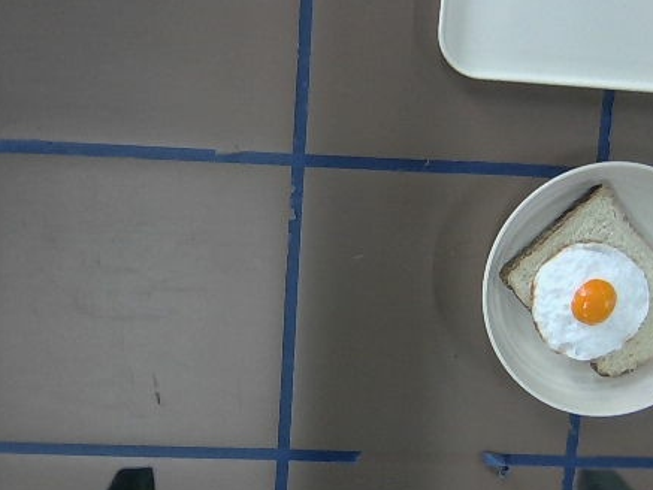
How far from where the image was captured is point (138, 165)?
1.736 ft

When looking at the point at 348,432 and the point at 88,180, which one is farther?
the point at 348,432

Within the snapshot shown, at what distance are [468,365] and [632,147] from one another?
0.218 meters

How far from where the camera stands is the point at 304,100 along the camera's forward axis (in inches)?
20.90

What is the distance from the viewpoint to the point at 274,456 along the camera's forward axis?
57.0cm

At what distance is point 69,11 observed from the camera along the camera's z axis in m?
0.509

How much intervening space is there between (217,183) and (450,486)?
317mm

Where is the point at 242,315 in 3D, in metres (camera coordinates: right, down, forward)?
(-0.067, 0.057, 0.552)

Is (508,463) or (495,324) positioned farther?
(508,463)

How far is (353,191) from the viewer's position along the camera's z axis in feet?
1.783

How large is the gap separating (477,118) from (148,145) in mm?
256

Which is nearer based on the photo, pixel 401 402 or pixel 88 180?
pixel 88 180

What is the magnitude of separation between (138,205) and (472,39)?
0.945ft

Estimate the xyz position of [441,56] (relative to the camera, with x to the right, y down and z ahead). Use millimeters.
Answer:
(89, -146, 533)

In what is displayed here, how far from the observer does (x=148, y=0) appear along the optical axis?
51.2 cm

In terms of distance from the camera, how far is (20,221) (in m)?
0.529

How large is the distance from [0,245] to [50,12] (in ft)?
0.596

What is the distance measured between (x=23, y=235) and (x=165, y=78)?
0.539ft

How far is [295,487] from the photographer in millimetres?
575

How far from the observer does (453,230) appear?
55.3 centimetres

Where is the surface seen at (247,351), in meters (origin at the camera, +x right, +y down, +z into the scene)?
(-0.064, 0.086, 0.556)
